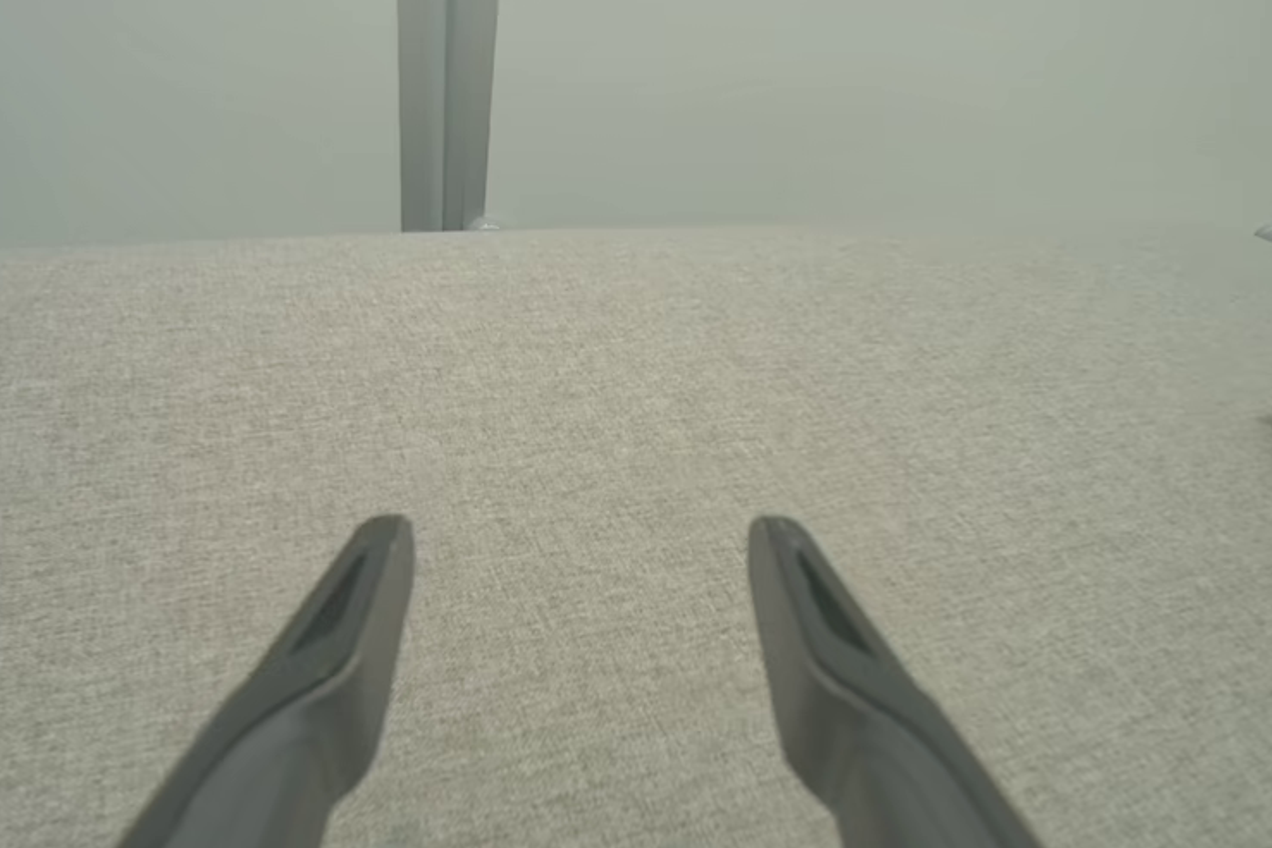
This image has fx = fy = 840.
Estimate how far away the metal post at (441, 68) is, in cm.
61.4
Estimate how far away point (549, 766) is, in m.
0.151
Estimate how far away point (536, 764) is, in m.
0.151
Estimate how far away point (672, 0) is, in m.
0.615
